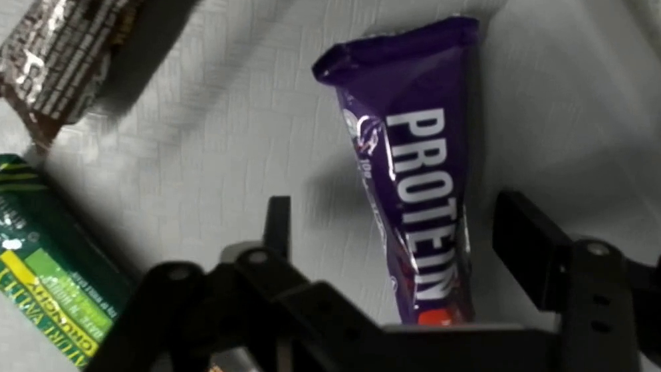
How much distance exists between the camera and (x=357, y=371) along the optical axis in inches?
3.00

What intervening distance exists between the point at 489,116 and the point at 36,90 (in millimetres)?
142

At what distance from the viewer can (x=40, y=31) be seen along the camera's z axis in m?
0.132

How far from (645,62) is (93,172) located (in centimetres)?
18.7

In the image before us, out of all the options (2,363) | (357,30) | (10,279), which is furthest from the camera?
(2,363)

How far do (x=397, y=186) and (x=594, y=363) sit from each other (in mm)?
74

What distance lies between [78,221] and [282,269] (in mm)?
126

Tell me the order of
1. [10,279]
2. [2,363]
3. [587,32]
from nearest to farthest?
1. [587,32]
2. [10,279]
3. [2,363]

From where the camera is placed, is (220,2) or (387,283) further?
(387,283)

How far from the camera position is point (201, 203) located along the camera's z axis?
186 mm

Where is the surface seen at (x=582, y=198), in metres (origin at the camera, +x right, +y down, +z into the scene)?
(0.084, 0.004, 0.168)

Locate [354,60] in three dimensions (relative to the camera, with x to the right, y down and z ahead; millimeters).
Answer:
(7, -37, 143)

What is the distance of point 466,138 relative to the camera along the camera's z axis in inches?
5.89

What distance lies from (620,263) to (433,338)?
50 millimetres

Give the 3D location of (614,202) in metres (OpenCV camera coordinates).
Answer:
(0.094, 0.005, 0.167)

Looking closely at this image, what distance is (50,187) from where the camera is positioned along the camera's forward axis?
191 mm

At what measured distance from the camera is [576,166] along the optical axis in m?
0.163

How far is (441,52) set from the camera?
0.140 m

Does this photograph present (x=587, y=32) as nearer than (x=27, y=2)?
Yes

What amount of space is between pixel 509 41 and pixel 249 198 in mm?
104

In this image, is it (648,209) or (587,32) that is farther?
(648,209)

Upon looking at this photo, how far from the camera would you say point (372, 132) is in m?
0.145

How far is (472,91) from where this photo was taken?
0.157m
